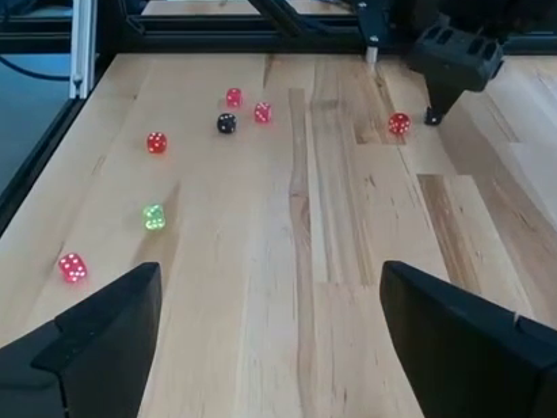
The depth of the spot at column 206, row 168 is 37 cm.
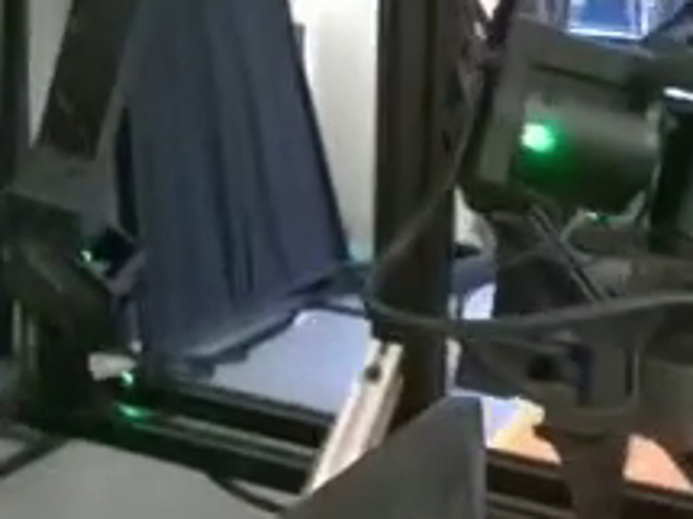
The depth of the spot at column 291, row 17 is 310 cm.
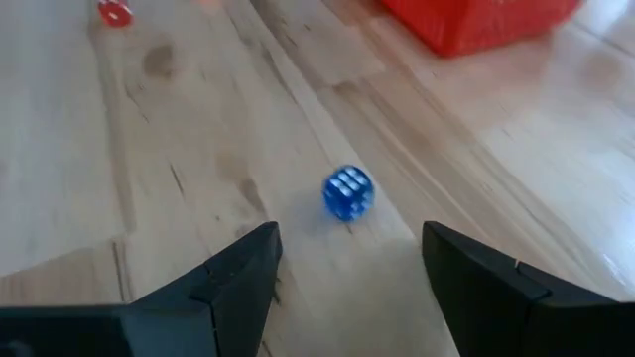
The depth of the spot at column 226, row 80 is 16 cm.
